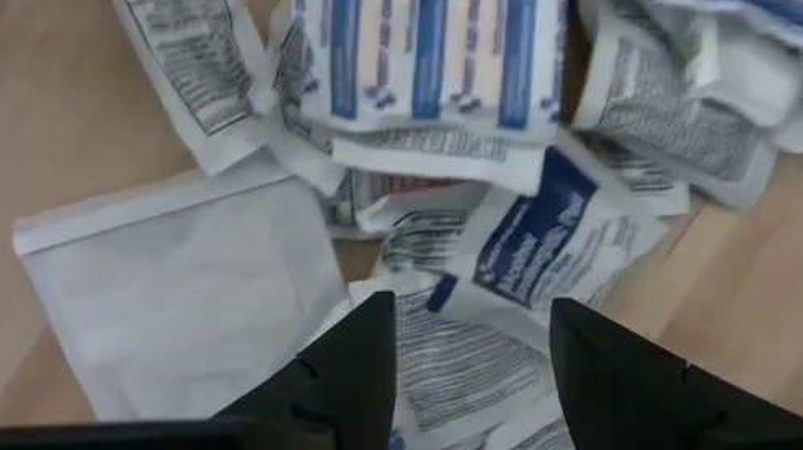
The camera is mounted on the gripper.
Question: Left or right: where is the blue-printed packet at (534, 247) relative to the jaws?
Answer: right

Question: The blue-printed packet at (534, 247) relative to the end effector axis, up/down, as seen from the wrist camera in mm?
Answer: 7mm up

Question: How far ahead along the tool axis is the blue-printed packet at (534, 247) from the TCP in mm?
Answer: 22mm

